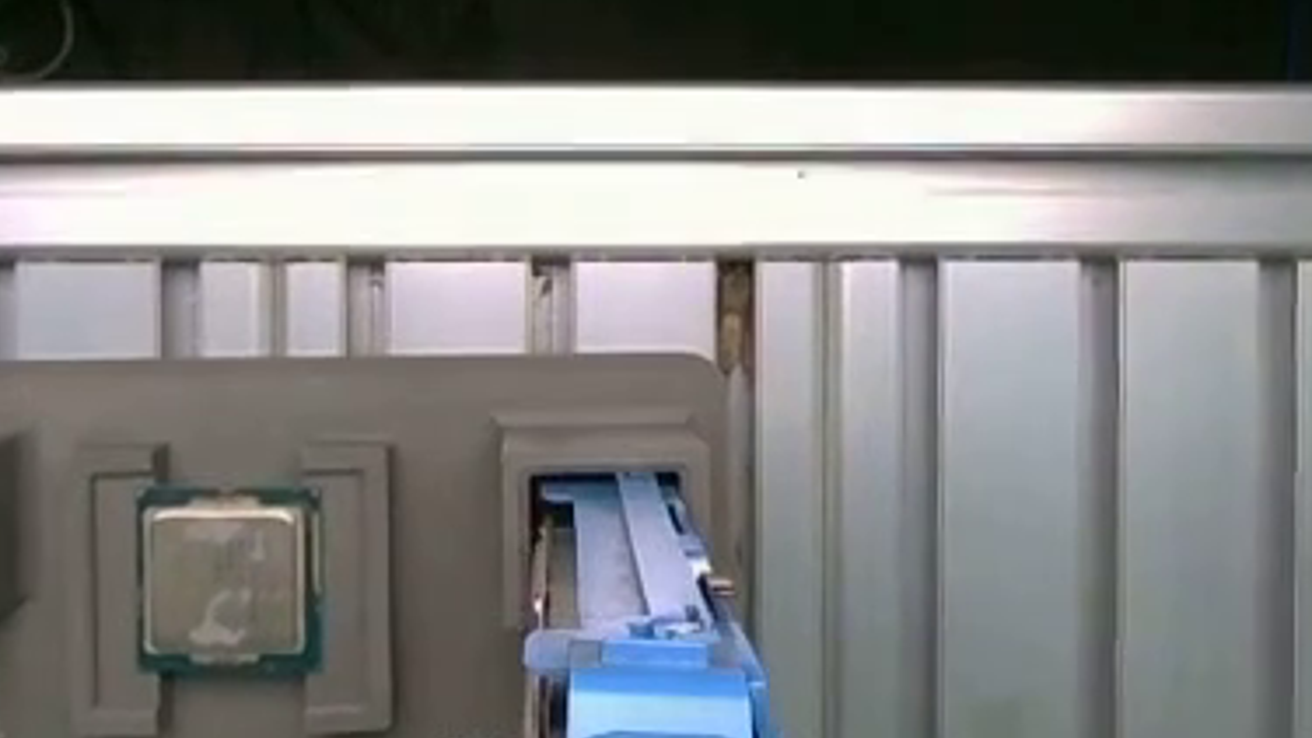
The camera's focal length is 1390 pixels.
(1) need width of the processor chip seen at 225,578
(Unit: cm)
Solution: Approx. 3.7 centimeters.
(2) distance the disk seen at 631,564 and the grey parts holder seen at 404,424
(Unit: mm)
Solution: Approx. 106 millimeters.
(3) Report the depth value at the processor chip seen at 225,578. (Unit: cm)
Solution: Approx. 27.7 centimeters.
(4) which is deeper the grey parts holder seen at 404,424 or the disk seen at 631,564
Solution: The grey parts holder.
